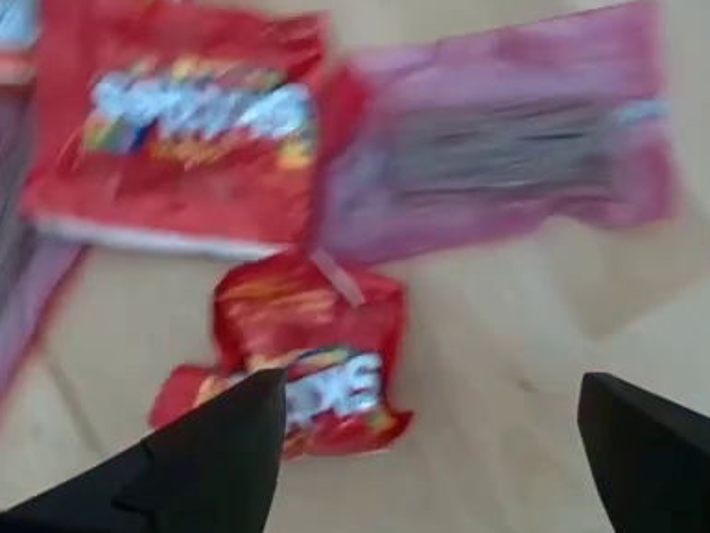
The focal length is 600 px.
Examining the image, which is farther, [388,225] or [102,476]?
[388,225]

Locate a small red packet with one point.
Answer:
[297, 366]

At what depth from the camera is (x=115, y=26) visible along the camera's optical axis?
0.17 m

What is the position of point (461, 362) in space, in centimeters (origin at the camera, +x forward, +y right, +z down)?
(16.9, 3.1, 2.8)

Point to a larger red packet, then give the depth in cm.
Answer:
(189,122), 17.3 cm

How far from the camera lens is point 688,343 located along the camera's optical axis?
0.539ft

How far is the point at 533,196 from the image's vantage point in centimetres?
17.0

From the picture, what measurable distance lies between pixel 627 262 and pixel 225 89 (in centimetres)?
12.6

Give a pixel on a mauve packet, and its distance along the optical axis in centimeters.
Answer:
(506, 135), 17.3 centimeters

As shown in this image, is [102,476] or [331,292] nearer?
[102,476]

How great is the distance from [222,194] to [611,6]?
128 millimetres

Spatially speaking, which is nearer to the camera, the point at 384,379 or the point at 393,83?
the point at 384,379

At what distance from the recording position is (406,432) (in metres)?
0.17

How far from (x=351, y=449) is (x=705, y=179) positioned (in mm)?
127

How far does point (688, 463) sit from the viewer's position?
0.07 meters

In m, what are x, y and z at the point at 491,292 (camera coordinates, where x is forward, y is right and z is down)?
(0.171, 0.040, 0.008)

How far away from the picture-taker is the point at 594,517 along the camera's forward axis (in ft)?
0.53

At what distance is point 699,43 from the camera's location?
6.85 inches

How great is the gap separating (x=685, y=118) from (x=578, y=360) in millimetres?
78

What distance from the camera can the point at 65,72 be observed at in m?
0.17
